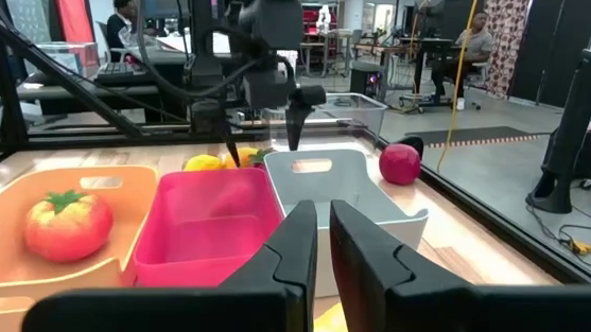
Seen from the camera, to align the gripper with the red tomato @ (69, 220), should I move the gripper right or left?
left
If the photo were rotated 180 degrees, which side would the red tomato @ (69, 220) end up on, right or left?
right
